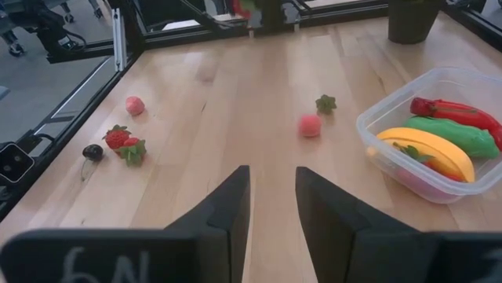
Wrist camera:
If the pink fruit @ (309, 126) were pushed farther away from the gripper in the camera view, which side of the gripper would it end up on, right or left?
A) left B) right

B

From the viewpoint of someone standing in front of the camera but facing toward the lens, on which side, left or right, does the red pepper @ (440, 108) sit relative to the pink fruit @ (309, 126)?
A) left B) right

A

Treated as a south-up map, would the banana lie to the south of the red pepper @ (440, 108)?
A) yes B) no

B

Suppose the robot wants the red pepper @ (440, 108) dead centre in its view. Should it rotate the camera right or left?
A) right B) left

A

Suppose a sheet of paper hides the photo's left half. Would most of the banana be hidden?
A) yes B) no

B

